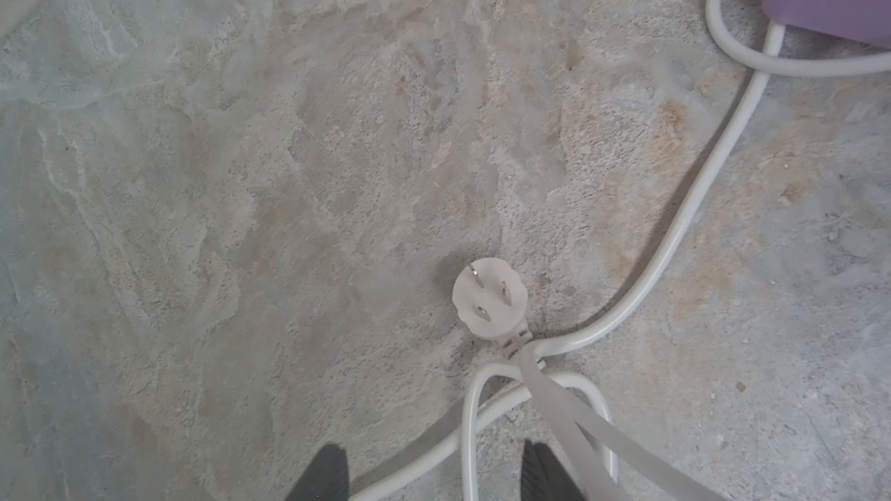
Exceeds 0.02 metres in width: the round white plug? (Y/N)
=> Y
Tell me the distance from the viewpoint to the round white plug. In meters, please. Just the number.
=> 0.227
